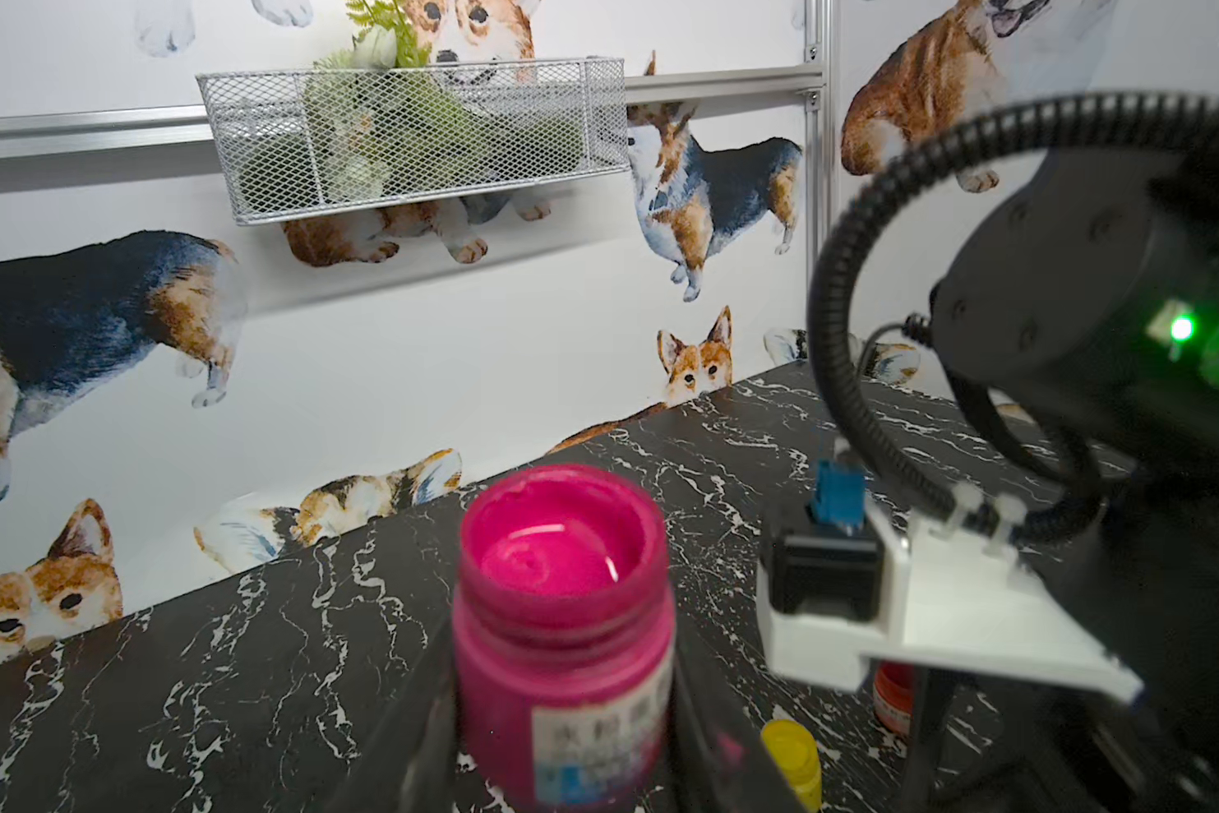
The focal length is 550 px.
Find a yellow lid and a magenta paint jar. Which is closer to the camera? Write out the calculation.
Yellow lid: pixel (791, 745), depth ≈ 30.3 cm
Magenta paint jar: pixel (598, 594), depth ≈ 6.8 cm
Comparison: 6.8 < 30.3
Closer: magenta paint jar
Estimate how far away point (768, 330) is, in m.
0.91
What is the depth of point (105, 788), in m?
0.36
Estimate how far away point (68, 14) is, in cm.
47.3
